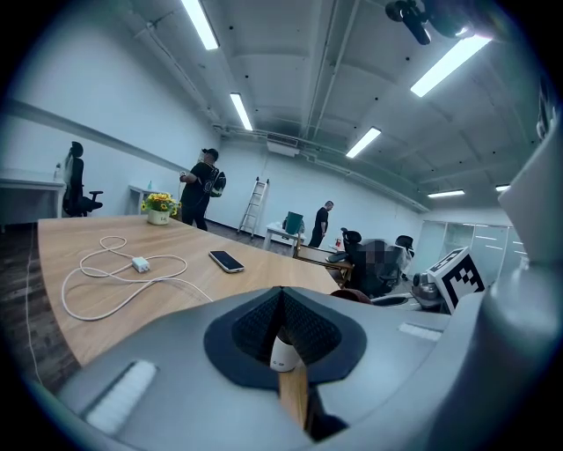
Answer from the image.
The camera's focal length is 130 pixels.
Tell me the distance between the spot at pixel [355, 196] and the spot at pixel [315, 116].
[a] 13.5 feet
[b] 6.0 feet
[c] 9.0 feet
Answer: [c]
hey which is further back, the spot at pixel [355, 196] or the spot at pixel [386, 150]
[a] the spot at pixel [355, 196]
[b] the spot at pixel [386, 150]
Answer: [a]
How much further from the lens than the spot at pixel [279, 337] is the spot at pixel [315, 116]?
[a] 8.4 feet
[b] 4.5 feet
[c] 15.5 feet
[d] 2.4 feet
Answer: [a]
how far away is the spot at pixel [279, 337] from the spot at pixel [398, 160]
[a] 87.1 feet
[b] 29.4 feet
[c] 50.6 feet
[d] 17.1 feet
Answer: [d]
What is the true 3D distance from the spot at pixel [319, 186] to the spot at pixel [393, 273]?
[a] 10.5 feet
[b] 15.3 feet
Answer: [a]
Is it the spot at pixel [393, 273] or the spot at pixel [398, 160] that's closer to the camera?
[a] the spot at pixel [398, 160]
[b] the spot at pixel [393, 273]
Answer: [b]
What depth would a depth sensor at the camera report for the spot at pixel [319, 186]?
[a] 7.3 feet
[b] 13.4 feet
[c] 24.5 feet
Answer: [b]
